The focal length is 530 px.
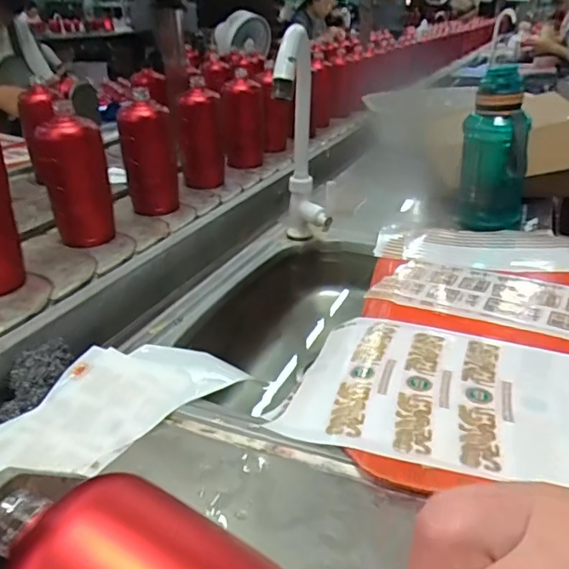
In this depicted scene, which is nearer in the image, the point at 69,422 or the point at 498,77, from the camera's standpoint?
the point at 69,422

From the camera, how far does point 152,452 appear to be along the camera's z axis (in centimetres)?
42.9

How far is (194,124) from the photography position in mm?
913

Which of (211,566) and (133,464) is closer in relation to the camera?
(211,566)

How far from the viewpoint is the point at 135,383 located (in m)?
0.49

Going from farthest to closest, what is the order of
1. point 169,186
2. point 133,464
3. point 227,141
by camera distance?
point 227,141
point 169,186
point 133,464

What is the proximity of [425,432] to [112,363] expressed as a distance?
0.988 feet

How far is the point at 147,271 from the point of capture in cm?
66.5

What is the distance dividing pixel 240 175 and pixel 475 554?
3.091 feet

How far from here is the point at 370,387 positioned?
18.16 inches

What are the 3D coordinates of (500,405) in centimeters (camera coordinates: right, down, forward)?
(17.9, 10.0, 43.7)

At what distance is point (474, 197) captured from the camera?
0.81 m

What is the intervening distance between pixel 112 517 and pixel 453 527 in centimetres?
13.3

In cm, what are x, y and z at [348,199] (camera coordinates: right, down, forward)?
(14.0, -18.4, 114.9)

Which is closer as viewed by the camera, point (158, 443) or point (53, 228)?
point (158, 443)

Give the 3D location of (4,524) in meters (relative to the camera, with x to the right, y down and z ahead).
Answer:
(-0.119, 0.102, 0.224)

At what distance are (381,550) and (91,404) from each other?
0.28 meters

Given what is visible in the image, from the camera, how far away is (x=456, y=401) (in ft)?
1.45

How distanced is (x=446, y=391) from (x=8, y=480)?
34.3 cm

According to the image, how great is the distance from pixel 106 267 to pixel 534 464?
1.693 feet

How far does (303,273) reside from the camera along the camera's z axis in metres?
0.82

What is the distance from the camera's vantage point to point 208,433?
1.443ft

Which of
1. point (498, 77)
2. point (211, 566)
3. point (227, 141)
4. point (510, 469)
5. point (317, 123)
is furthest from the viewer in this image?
point (317, 123)
